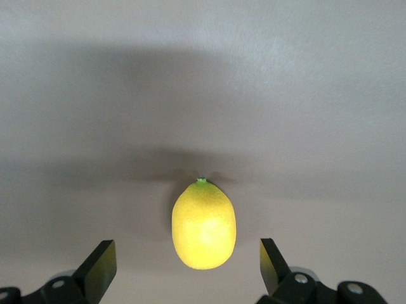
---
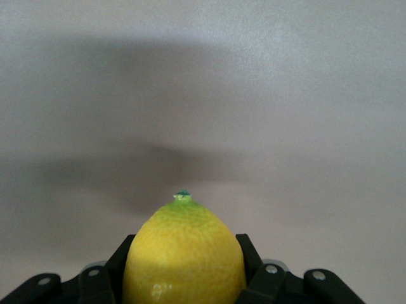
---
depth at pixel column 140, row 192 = 10.2 in
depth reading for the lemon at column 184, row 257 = 3.9 in
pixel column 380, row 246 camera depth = 11.3 in
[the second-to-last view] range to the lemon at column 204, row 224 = 7.9 in
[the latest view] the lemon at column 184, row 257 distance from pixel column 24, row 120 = 8.7 in
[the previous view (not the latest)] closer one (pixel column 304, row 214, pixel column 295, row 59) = pixel column 295, row 59
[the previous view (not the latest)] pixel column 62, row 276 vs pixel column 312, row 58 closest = pixel column 62, row 276
